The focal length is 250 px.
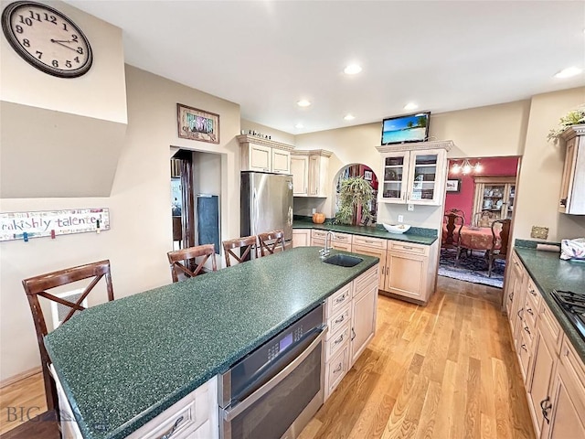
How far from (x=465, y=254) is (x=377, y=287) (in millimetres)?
4712

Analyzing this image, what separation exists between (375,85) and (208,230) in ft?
9.63

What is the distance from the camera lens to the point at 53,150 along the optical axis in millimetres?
1845

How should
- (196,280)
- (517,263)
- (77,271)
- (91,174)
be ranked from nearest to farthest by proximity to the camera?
(77,271)
(196,280)
(91,174)
(517,263)

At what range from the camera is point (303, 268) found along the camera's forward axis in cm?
210

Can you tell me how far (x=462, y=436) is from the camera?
1.63 m

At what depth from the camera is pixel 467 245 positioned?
497cm

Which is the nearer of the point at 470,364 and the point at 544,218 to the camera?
the point at 470,364

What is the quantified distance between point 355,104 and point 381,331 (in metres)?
2.84

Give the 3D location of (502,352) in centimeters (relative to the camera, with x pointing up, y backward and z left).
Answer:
(-130, -247, -204)

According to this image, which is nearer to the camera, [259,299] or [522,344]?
[259,299]

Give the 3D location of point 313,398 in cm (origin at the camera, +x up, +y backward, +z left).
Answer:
(-116, -164, -13)

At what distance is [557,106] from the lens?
9.07 feet

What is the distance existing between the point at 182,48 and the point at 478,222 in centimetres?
769

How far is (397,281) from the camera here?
3582mm

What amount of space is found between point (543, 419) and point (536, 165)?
105 inches

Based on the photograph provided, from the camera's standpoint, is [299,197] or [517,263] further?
[299,197]

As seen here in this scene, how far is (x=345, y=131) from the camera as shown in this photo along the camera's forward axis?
181 inches

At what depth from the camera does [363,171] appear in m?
5.73

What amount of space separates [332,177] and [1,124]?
13.6 feet

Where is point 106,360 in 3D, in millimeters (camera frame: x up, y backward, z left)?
(-530, -950, 697)

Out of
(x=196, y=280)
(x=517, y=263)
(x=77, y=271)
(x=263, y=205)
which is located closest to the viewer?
(x=77, y=271)

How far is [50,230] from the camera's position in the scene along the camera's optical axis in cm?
206
